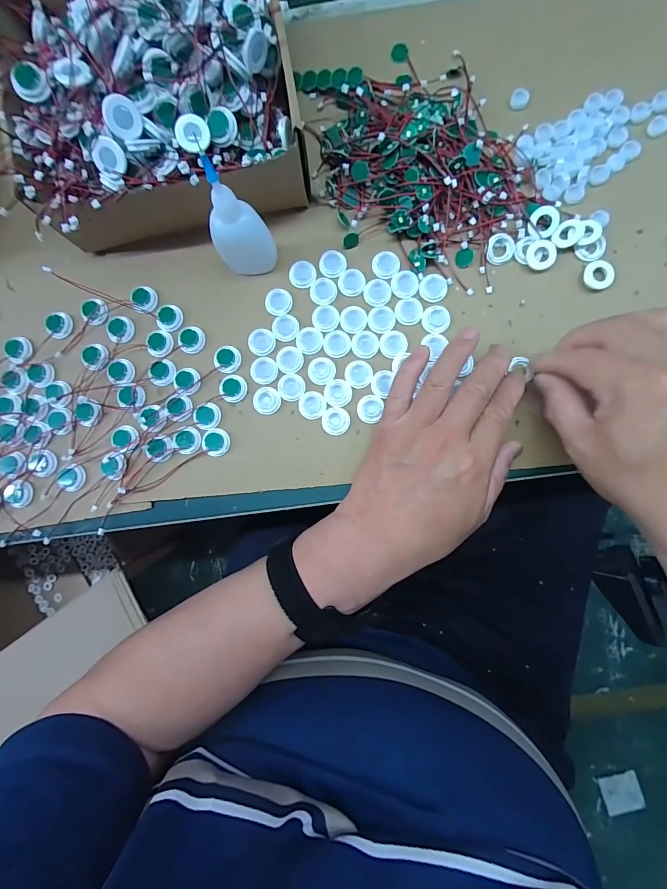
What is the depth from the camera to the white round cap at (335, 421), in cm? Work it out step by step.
Opposite edges: (321, 421), (350, 421)
True span across the view ≈ 2.4 cm
Apparent span = 350 - 321 = 29 px
Focal length ≈ 380 px
Depth = focal length * true span / apparent span = 380 * 2.4 / 29 = 31.4 cm
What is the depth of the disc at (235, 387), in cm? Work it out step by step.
Opposite edges: (233, 374), (233, 403)
True span across the view ≈ 2.4 cm
Apparent span = 403 - 374 = 29 px
Depth = focal length * true span / apparent span = 380 * 2.4 / 29 = 31.4 cm
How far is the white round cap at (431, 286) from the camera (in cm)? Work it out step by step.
Opposite edges: (433, 273), (433, 303)
True span across the view ≈ 2.5 cm
Apparent span = 303 - 273 = 30 px
Depth = focal length * true span / apparent span = 380 * 2.5 / 30 = 31.7 cm
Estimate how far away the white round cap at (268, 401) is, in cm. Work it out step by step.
Opposite edges: (252, 401), (281, 401)
True span across the view ≈ 2.4 cm
Apparent span = 281 - 252 = 29 px
Depth = focal length * true span / apparent span = 380 * 2.4 / 29 = 31.4 cm
